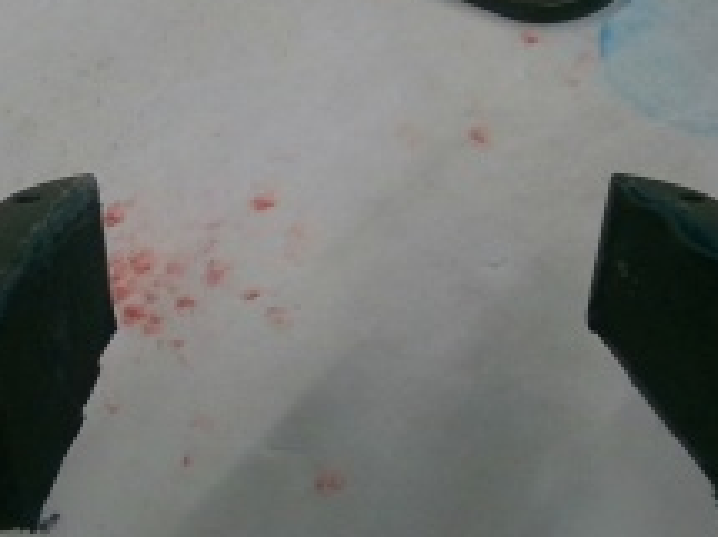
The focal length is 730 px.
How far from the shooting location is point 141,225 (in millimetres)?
147

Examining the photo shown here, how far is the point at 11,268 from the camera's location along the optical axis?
79mm

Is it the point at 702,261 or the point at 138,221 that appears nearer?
the point at 702,261

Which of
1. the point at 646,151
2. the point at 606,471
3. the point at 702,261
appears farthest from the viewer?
the point at 646,151

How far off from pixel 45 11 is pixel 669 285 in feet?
0.56

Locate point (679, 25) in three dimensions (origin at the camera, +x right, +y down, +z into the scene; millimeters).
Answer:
(67, -51, 155)

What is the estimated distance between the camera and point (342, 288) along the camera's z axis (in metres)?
0.13

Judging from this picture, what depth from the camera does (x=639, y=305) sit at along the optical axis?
0.314 ft

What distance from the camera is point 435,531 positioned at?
0.11 m

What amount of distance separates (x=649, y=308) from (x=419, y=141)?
6.8 centimetres

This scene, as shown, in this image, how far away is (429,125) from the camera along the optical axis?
151 millimetres

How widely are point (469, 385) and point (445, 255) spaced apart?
0.084 feet

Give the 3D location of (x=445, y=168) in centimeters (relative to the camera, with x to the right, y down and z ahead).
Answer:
(1.7, -2.0, 14.5)

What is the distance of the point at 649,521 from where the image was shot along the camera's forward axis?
108 mm

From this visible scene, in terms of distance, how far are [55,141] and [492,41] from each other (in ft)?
0.33

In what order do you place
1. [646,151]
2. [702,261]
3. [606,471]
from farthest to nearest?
[646,151] → [606,471] → [702,261]

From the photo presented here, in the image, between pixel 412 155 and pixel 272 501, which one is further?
pixel 412 155

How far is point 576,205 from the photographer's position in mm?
137

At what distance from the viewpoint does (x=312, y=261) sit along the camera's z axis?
0.14 m

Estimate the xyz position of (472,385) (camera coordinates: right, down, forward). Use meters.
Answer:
(0.019, 0.019, 0.122)

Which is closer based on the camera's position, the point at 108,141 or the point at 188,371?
the point at 188,371

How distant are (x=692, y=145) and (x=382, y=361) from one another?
0.07m
